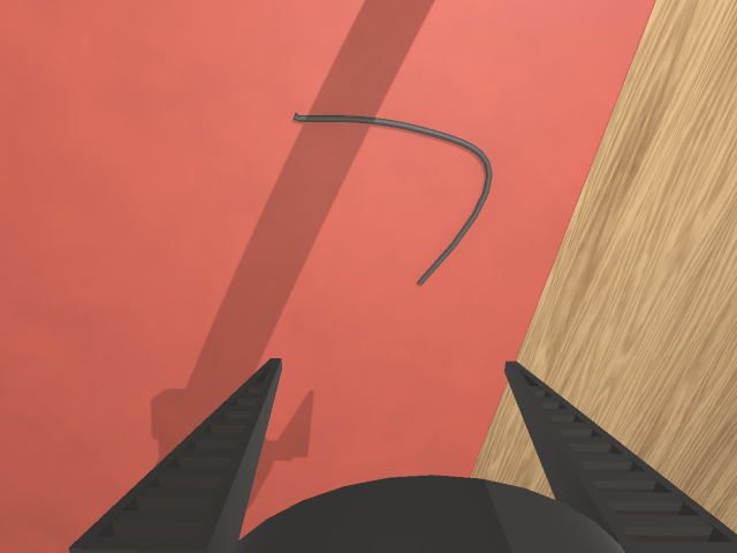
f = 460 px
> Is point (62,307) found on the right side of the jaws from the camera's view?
no
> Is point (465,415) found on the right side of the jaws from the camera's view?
yes
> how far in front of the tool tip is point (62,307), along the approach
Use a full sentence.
The axial distance from the jaws to point (62,307) is 0.271 meters.
